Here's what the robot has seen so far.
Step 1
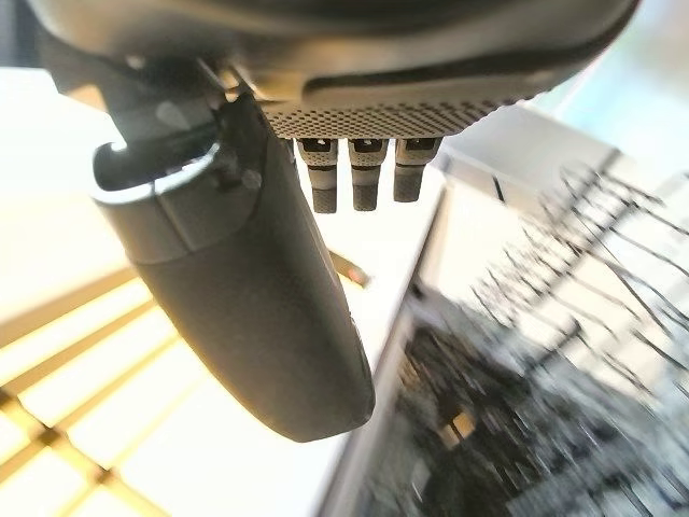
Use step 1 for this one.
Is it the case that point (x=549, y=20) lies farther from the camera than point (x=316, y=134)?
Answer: no
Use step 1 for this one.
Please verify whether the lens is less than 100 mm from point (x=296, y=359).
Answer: yes
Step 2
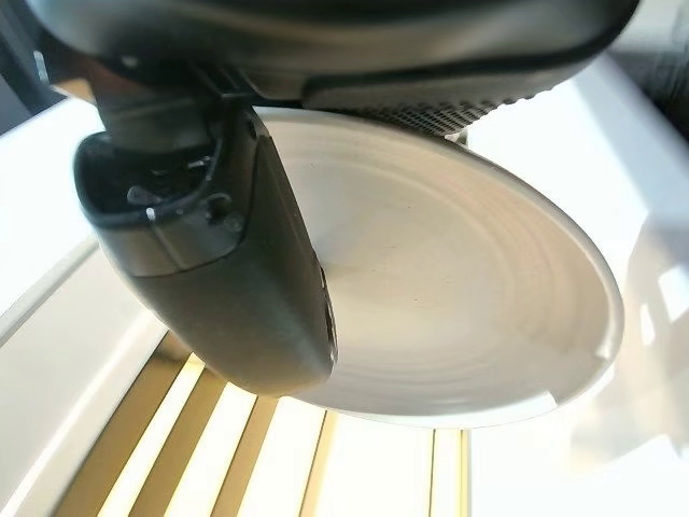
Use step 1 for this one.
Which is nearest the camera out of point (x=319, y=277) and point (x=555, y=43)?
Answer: point (x=555, y=43)
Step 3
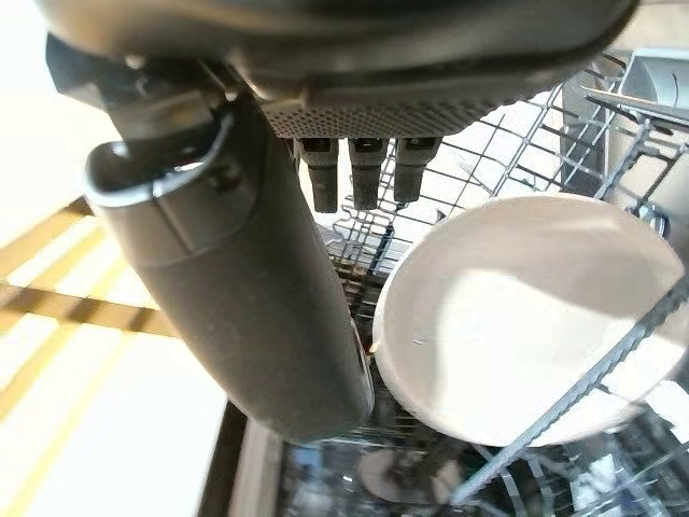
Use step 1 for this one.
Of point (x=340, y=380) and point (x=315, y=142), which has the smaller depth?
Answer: point (x=340, y=380)
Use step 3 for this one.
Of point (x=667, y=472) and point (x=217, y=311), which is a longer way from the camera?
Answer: point (x=667, y=472)
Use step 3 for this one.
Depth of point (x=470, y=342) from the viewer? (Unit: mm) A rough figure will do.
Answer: 287 mm
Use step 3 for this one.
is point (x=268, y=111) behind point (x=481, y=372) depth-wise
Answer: no
